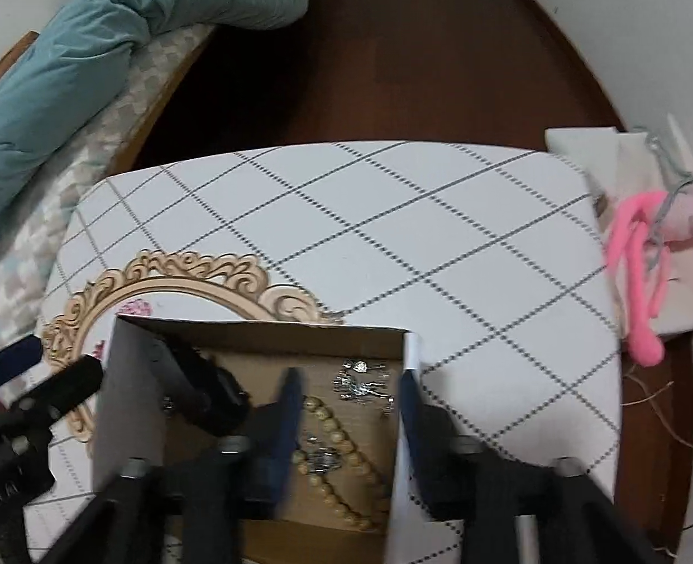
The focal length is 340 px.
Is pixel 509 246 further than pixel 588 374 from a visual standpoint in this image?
Yes

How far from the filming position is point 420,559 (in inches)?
6.38

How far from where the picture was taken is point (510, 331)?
20.7 cm

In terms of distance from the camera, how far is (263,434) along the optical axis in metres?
0.083

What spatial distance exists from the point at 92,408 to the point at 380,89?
1075mm

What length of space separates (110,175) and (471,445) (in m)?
0.568

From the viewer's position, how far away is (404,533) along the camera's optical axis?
0.171 m

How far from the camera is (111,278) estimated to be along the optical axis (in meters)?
0.284

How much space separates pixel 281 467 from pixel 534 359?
0.185 meters

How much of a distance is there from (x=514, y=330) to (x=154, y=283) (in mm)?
288

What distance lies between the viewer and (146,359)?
204 millimetres

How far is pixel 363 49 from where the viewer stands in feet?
3.489

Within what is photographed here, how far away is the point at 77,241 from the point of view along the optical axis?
1.044 ft

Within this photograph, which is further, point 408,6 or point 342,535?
point 408,6

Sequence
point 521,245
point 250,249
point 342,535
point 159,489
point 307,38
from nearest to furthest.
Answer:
point 159,489
point 342,535
point 521,245
point 250,249
point 307,38

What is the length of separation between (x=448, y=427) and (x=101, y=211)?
41.7cm

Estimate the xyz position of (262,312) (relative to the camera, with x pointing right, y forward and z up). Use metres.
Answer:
(-0.060, 0.242, -0.021)

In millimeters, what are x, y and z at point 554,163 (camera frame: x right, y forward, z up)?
(179, 247, 104)

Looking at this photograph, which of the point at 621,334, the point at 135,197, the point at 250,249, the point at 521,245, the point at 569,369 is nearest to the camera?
the point at 569,369

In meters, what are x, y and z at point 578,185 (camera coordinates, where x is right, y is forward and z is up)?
(0.196, 0.236, 0.083)

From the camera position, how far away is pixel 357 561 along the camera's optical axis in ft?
0.434
